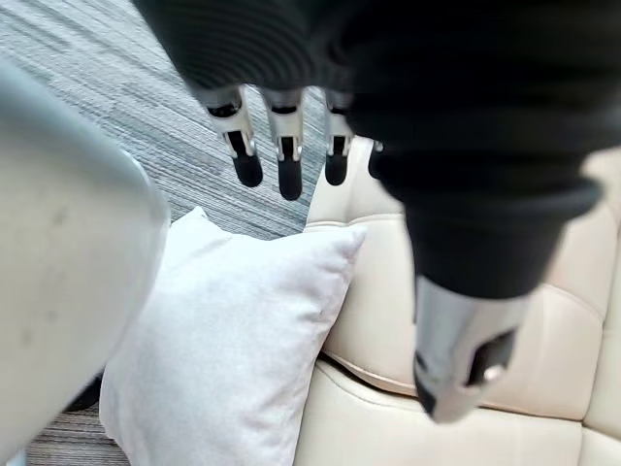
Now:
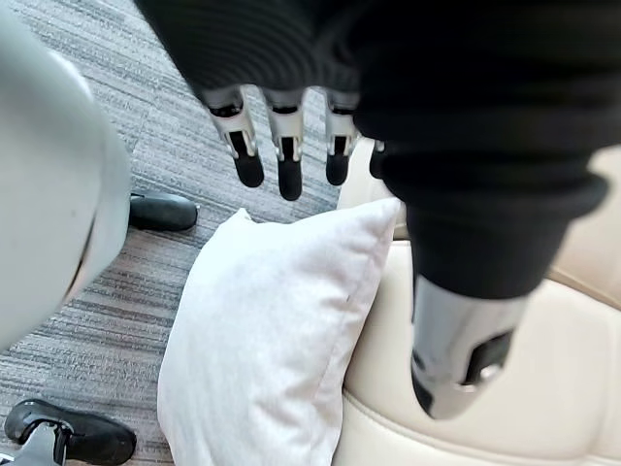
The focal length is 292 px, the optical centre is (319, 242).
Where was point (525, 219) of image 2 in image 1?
on the gripper
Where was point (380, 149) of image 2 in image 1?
on the gripper
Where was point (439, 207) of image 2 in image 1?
on the gripper
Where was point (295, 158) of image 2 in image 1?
on the gripper
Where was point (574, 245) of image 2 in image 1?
hidden
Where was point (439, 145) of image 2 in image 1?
on the gripper
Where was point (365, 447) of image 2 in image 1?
out of view
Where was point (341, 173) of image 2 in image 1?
on the gripper
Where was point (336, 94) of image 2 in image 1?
on the gripper
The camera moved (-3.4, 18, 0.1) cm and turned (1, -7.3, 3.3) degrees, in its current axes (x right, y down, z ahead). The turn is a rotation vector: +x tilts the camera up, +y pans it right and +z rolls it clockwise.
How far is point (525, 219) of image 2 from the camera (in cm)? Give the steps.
Match in image 1: it moves with the camera, so can't triangulate
Estimated depth ≈ 5.8 cm
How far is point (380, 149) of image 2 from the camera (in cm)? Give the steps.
Match in image 1: it moves with the camera, so can't triangulate
Estimated depth ≈ 7.5 cm
